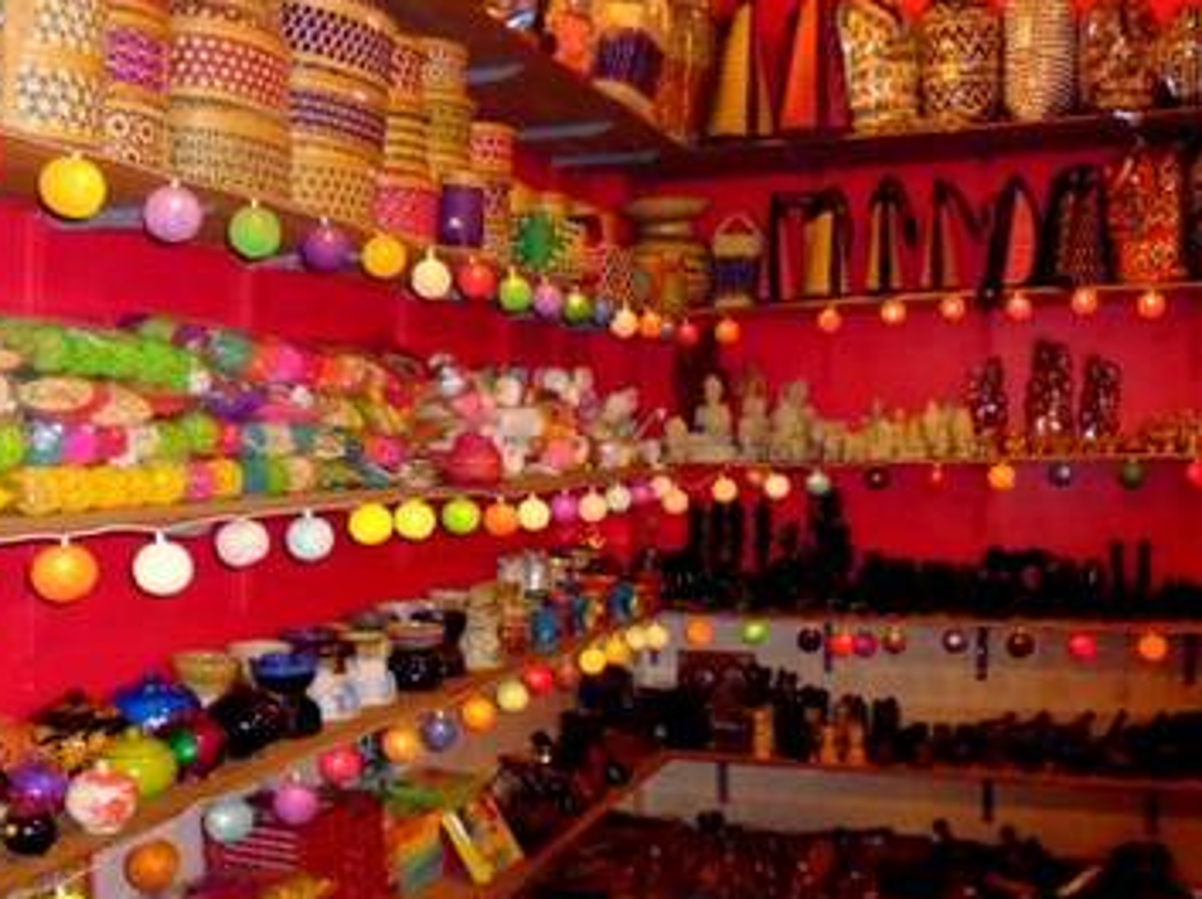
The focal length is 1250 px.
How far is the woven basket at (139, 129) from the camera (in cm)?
174.1
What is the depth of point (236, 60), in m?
1.891
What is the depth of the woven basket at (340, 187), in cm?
215.8
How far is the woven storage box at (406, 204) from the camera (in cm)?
243.0
